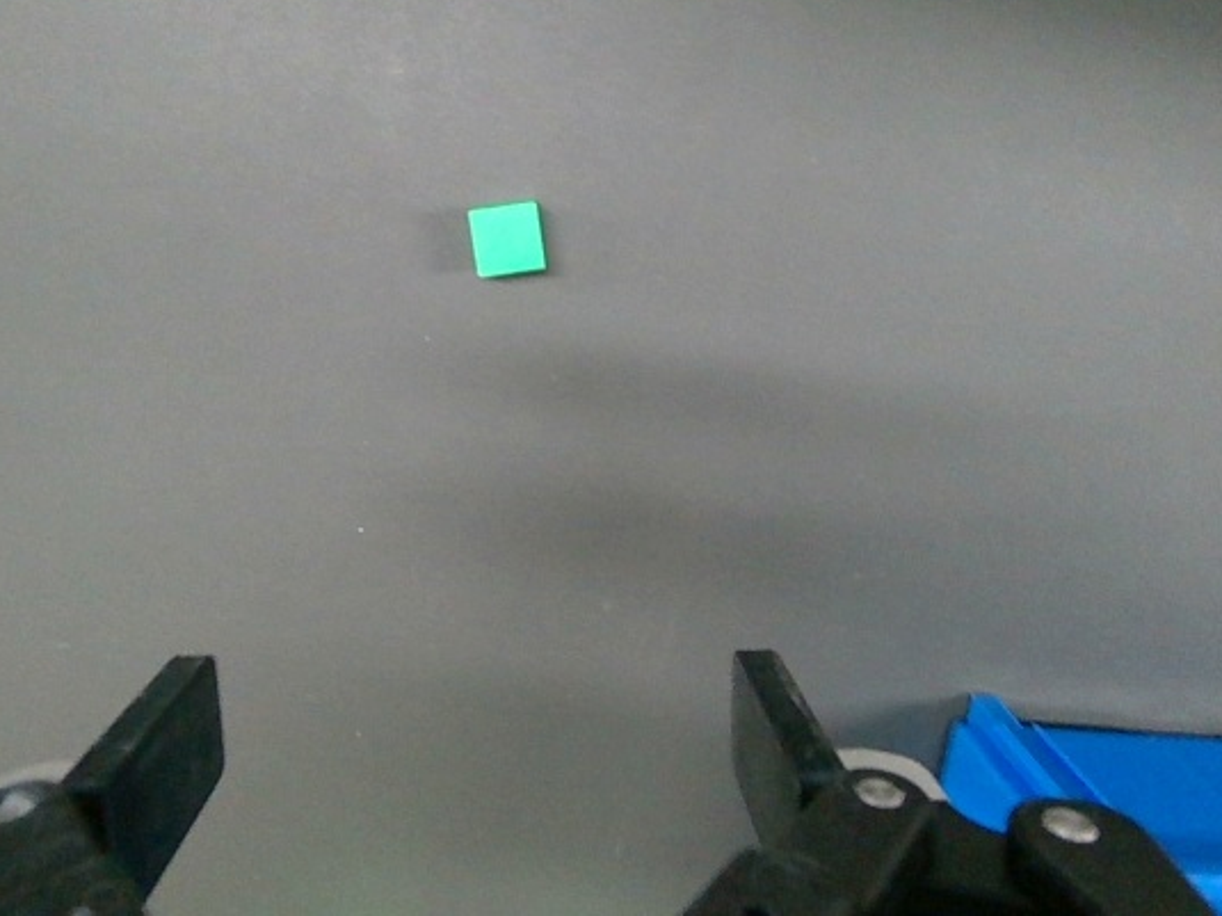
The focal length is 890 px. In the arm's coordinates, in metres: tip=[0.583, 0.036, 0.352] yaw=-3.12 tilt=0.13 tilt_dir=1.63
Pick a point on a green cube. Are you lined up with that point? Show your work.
Green cube: pixel (505, 229)
Going straight down, the gripper lands at: (513, 352)
Offset right in the image ≈ -0.002 m
Offset up in the image ≈ 0.071 m
Image right, in the arm's axes = (cos(yaw), sin(yaw)) = (cos(-3.12), sin(-3.12)) = (-1.000, -0.022)
Image up, in the arm's axes = (-sin(yaw), cos(yaw)) = (0.022, -1.000)
Move = offset right * image right + offset up * image up = -0.002 * (-1.000, -0.022) + 0.071 * (0.022, -1.000) = (0.004, -0.071) m
Goal = tip + move = (0.583, 0.036) + (0.004, -0.071) = (0.587, -0.035) m
Distance to move = sqrt(0.004^2 + (-0.071)^2) = 0.071 m
Lined up (within 0.02 m)? 0.071 >= 0.02, so no
